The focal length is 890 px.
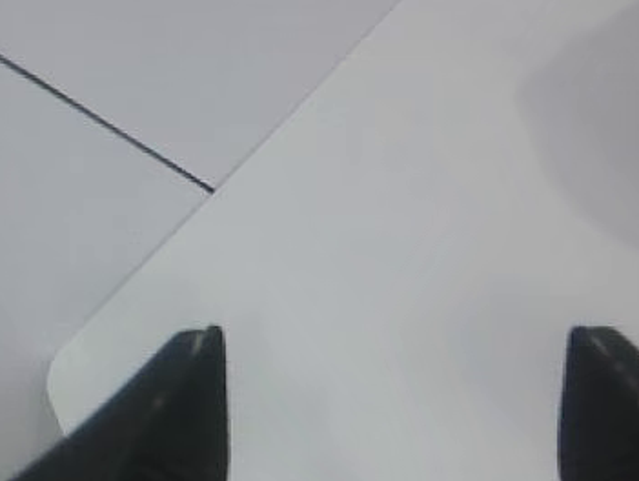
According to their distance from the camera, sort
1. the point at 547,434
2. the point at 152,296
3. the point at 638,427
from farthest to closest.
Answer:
the point at 152,296
the point at 547,434
the point at 638,427

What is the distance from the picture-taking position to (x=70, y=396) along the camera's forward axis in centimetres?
65.0

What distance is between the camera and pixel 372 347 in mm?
535

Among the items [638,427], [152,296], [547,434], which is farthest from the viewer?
[152,296]

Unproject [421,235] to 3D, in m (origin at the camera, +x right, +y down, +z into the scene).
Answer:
(0.063, -0.003, 0.554)

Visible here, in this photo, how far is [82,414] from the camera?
0.64 m

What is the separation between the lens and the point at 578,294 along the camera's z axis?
480mm

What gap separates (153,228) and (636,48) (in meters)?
0.34

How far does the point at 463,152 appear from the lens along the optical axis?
0.57 m

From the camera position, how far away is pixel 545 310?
1.595 ft

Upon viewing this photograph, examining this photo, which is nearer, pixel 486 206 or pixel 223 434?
pixel 223 434

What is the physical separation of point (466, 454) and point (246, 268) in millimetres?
213

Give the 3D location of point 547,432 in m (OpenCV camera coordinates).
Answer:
(0.115, 0.097, 0.456)

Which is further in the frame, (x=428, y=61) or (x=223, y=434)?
(x=428, y=61)

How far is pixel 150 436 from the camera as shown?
9.3 cm

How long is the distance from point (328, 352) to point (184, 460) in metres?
0.45

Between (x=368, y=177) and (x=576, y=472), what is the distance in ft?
1.62

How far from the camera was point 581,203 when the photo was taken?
0.51m

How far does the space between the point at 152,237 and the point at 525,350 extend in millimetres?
275

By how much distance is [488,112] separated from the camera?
1.877 ft

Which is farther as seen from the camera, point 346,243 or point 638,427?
point 346,243

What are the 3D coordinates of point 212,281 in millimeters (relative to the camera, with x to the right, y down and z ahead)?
(-74, 28, 630)

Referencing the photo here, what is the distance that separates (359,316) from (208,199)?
0.583ft
